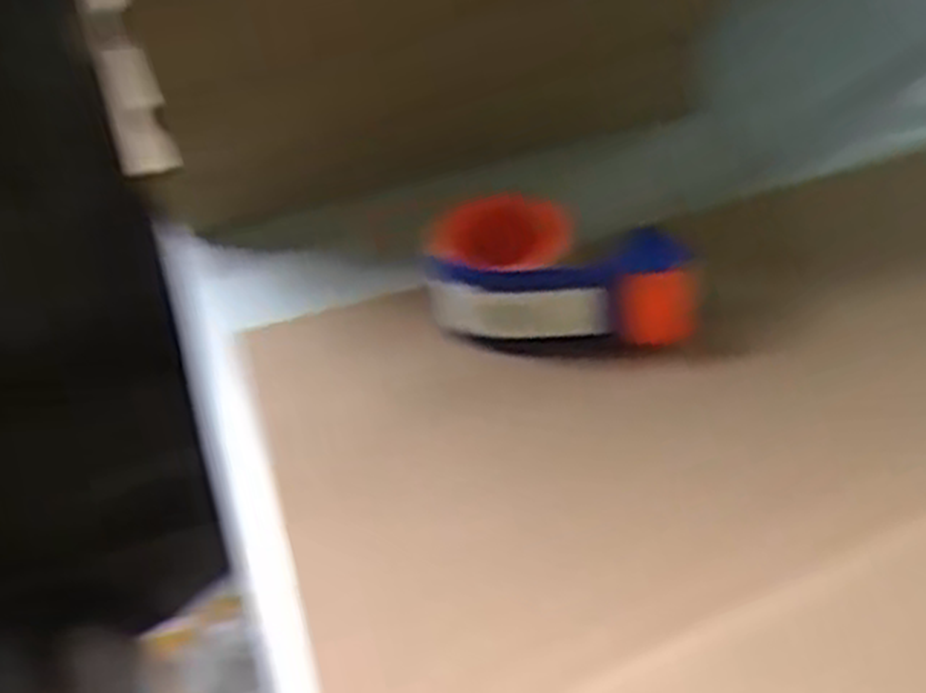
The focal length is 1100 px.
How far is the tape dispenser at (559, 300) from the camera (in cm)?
68.3
